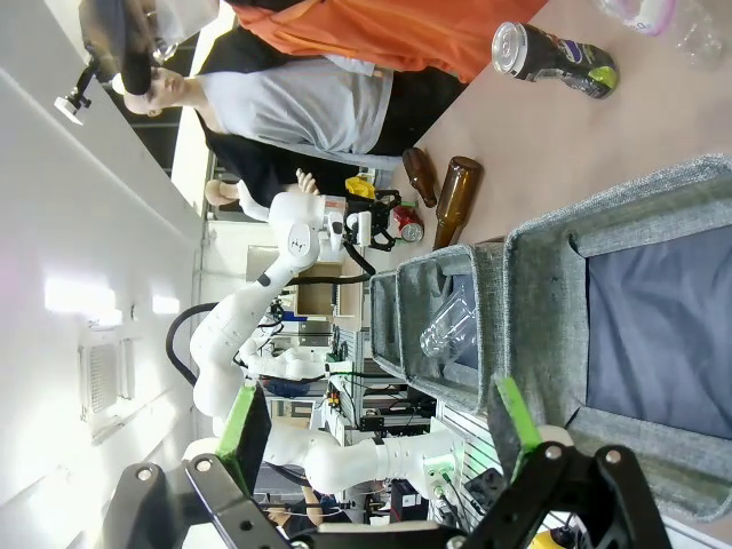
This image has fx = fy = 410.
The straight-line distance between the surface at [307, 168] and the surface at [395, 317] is 0.554 m.
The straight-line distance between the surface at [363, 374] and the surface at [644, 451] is 2.018 m.
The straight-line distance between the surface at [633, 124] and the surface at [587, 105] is 0.082 m.
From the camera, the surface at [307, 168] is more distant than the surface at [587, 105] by 0.866 m.
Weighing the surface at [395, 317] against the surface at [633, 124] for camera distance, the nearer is the surface at [633, 124].
